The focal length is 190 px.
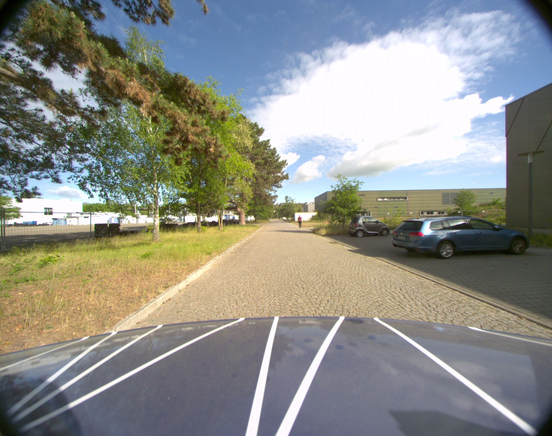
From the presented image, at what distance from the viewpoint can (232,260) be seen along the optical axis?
801 centimetres

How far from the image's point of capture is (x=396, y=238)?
782cm

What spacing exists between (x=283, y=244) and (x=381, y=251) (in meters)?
5.32

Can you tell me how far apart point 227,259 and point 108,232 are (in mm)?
9947

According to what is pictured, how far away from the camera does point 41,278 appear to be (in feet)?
14.7

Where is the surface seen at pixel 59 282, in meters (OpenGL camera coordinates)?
(-4.81, -1.37, -4.28)

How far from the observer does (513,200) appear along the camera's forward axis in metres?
15.3

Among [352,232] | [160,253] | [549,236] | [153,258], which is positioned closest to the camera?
[153,258]

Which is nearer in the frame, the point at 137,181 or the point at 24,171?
the point at 24,171

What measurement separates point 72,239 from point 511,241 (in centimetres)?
2703

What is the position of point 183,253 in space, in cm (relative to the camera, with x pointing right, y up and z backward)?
(-342, -121, -705)

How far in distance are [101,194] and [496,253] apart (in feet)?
55.7

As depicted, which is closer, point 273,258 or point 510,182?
point 273,258

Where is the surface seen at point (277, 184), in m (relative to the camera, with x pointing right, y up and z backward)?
(0.04, 6.22, -34.17)

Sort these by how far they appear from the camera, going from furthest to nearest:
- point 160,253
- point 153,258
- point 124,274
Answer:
1. point 160,253
2. point 153,258
3. point 124,274

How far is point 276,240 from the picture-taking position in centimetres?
1419

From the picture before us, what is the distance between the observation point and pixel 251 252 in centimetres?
967

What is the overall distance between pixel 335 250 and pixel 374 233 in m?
6.41

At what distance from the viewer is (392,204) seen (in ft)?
228

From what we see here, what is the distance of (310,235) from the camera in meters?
17.2

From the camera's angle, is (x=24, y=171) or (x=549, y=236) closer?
(x=24, y=171)

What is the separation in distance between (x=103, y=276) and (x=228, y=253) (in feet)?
15.6

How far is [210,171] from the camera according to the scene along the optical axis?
6.81m
